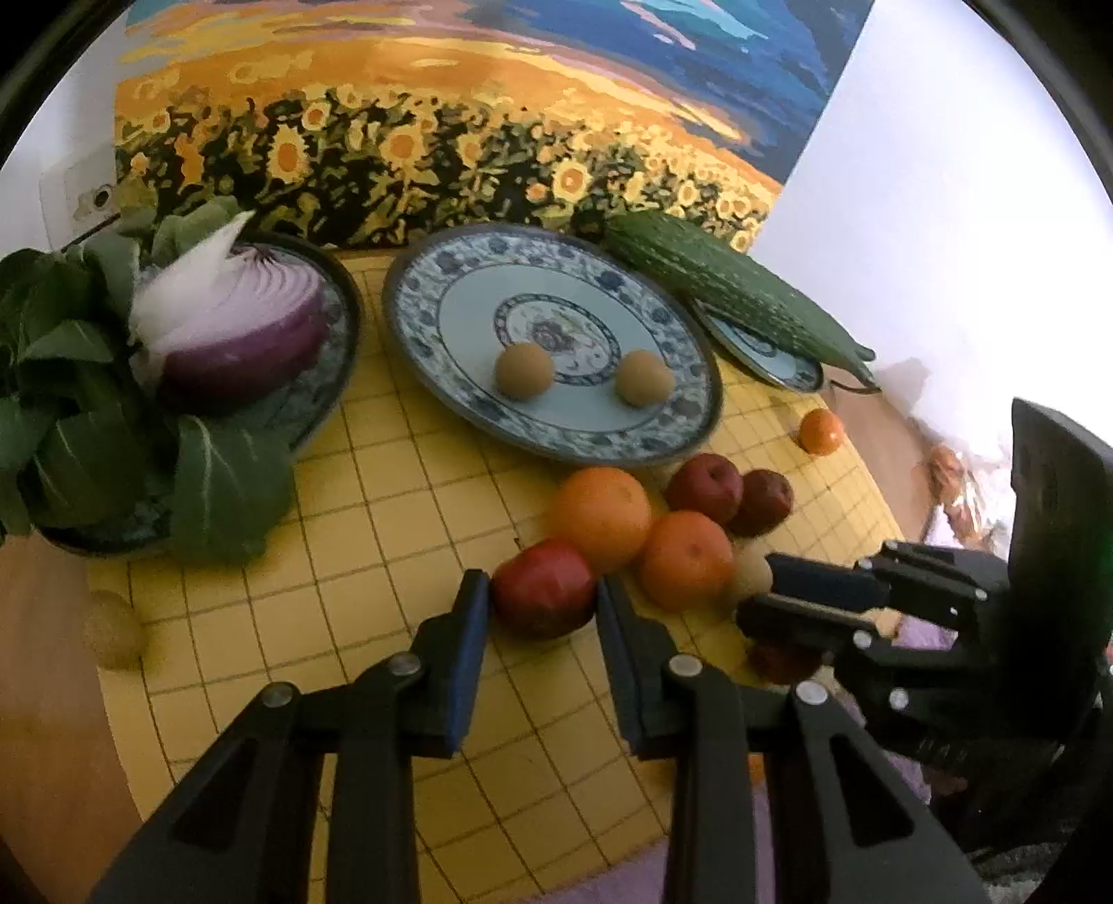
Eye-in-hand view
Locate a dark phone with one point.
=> not found
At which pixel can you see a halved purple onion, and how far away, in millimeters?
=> (236, 327), 90mm
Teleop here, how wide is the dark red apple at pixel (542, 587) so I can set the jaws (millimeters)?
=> about 30mm
